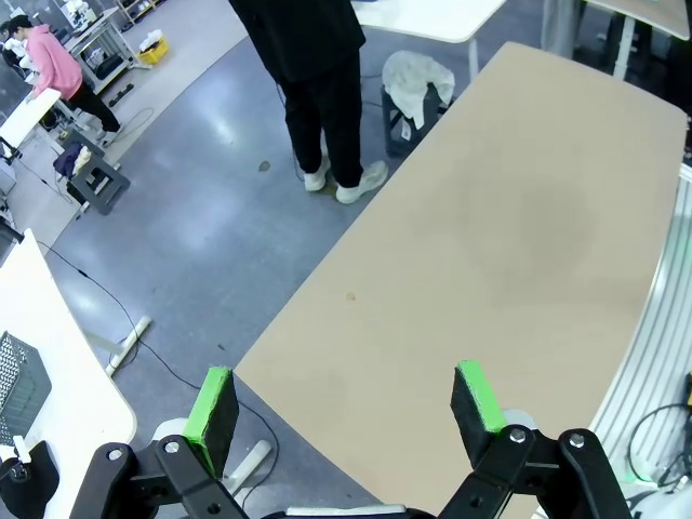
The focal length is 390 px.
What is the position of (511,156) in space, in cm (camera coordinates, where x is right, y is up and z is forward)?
(37.6, 24.8, 80.5)

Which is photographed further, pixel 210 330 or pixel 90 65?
pixel 90 65

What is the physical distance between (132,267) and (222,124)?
3.984 feet

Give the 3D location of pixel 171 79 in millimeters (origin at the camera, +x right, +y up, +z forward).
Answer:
(-1749, 1894, 3397)

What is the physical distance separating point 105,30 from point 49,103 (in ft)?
7.859

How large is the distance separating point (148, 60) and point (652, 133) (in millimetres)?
4808

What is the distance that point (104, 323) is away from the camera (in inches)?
82.58

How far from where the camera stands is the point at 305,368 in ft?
2.325

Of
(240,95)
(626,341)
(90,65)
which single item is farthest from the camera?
(90,65)

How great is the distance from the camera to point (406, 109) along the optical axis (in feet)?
5.431

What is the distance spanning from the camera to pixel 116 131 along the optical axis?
3.182 m

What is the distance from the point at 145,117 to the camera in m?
3.164

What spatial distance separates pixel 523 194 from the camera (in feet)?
2.473

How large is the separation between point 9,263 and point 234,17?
12.699ft

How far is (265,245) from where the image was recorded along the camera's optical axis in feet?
6.612

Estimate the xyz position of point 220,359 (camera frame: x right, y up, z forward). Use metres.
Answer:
(-0.594, -0.443, 1.781)

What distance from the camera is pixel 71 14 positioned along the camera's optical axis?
110.19 inches

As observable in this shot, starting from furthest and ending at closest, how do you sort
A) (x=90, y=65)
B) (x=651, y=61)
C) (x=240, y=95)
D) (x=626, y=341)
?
(x=90, y=65) → (x=240, y=95) → (x=651, y=61) → (x=626, y=341)

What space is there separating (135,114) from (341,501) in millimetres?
3705

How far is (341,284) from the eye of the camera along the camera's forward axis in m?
0.770

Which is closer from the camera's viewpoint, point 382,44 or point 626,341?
point 626,341

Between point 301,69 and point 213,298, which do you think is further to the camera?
point 213,298

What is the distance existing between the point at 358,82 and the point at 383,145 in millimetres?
762
